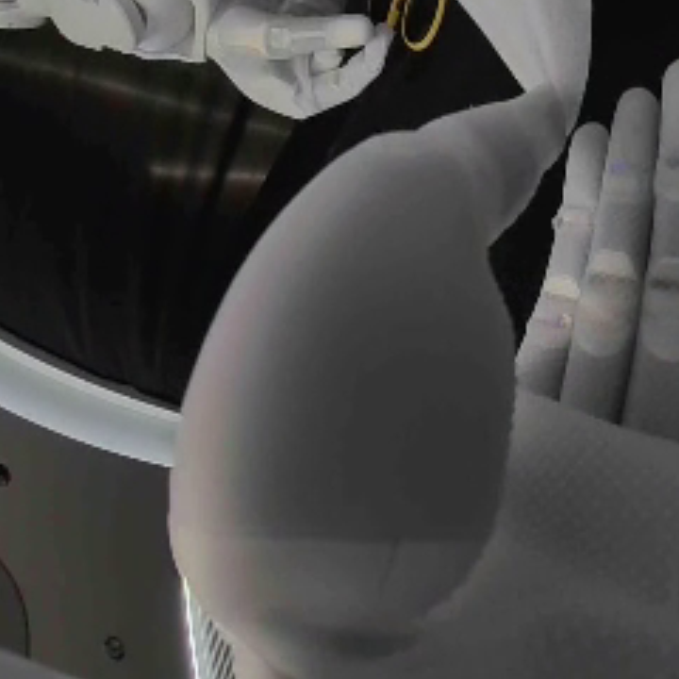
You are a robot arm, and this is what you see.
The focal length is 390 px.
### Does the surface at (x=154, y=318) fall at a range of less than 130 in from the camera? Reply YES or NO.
YES

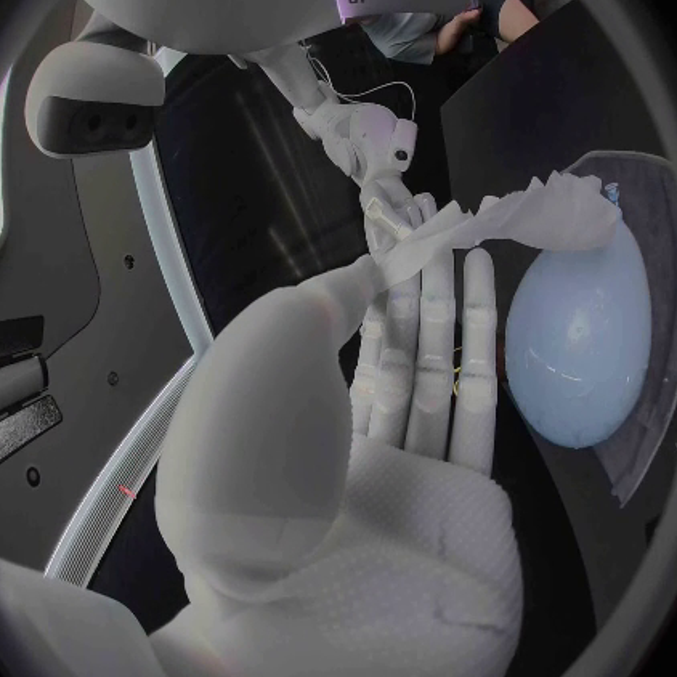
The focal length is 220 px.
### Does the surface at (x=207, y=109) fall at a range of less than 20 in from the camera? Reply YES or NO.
NO

